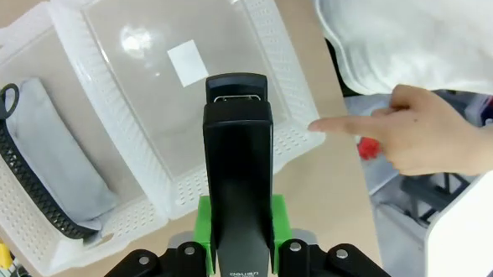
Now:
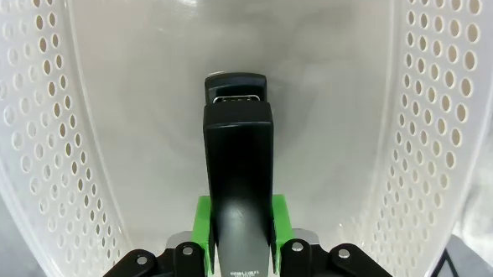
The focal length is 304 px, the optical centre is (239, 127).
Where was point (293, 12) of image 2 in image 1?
out of view
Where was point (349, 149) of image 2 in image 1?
[238, 44]
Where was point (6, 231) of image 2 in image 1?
[78, 170]
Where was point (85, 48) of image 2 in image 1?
[105, 44]
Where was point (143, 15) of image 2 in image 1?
[127, 21]
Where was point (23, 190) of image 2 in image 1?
[99, 95]
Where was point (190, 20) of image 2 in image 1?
[146, 16]
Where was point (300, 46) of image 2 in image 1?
[194, 8]
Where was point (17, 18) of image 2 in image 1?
[78, 31]
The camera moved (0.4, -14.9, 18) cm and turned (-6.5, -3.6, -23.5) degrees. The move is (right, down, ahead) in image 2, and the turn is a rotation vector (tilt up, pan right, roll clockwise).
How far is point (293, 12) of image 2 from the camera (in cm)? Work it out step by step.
Match in image 1: out of view, so can't triangulate
Depth: about 14.7 cm
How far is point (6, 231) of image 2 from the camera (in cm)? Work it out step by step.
Match in image 1: (78, 170)
Lens distortion: too large to triangulate
Depth: about 17.9 cm
